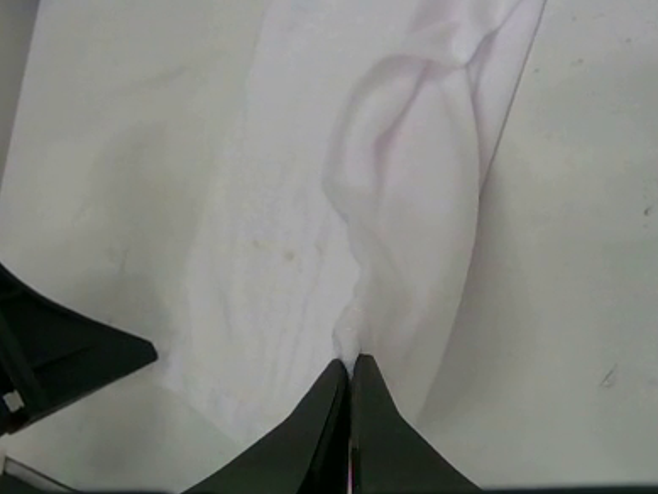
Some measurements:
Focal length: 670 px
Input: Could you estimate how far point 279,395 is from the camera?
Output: Roughly 33.9 cm.
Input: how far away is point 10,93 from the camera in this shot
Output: Roughly 76.7 cm.
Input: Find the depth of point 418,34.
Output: Roughly 31.6 cm.
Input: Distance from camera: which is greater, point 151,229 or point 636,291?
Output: Point 151,229.
